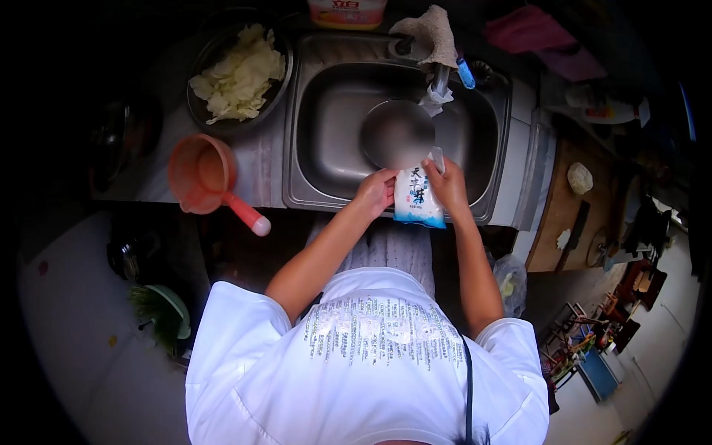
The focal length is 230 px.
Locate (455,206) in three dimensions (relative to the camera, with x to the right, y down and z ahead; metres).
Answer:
(0.164, -0.028, 0.364)

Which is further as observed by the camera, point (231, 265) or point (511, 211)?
point (231, 265)

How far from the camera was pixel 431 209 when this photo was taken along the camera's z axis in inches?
15.87

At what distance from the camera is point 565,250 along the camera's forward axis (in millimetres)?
553

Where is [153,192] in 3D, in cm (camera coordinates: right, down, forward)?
(-62.7, -9.4, 48.1)

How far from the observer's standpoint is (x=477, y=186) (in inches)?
21.17

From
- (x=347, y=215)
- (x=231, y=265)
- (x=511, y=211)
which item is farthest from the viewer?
(x=231, y=265)

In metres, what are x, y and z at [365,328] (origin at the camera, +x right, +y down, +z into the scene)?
(0.007, 0.118, 0.239)

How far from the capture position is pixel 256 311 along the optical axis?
0.255m

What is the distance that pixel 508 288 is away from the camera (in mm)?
627

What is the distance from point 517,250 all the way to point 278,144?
71.8 cm

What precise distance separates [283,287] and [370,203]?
202 millimetres

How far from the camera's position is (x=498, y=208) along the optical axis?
0.529 m

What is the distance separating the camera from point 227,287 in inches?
10.97

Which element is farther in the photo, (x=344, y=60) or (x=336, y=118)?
(x=336, y=118)

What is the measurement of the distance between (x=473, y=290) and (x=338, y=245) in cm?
25.5

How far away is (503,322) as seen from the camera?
297 millimetres

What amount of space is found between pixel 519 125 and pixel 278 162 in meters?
0.618

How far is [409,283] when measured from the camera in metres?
0.429

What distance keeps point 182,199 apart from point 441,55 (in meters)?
0.562

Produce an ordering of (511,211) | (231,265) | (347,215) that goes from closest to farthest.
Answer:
(347,215) < (511,211) < (231,265)

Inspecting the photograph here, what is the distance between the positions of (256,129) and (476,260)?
0.521 meters
